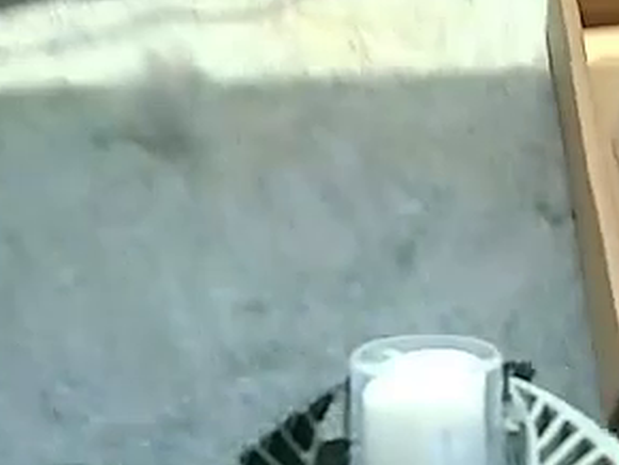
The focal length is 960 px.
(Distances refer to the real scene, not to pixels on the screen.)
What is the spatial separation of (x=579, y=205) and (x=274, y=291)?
100mm

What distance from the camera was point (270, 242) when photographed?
318mm

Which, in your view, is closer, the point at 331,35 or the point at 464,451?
the point at 464,451

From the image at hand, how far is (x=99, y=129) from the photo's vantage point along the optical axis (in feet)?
1.140

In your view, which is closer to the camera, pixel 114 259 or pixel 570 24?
pixel 570 24

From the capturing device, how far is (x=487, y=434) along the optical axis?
0.121m

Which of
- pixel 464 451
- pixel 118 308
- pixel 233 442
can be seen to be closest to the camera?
pixel 464 451

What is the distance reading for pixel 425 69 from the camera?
335mm

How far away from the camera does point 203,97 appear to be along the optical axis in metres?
0.346

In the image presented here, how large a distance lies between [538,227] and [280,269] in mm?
84

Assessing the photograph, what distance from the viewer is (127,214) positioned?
331 mm

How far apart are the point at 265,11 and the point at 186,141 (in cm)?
5.8

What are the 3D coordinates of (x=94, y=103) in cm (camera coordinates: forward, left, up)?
(35.2, 7.4, 4.5)

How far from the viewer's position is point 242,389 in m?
0.298

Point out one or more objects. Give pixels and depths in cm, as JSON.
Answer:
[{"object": "cardboard box", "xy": [600, 246], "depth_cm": 26.3}]

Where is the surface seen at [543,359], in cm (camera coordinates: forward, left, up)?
(28.4, -7.0, -3.8)

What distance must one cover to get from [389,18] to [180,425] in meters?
0.159

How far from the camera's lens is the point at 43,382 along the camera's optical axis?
311 millimetres
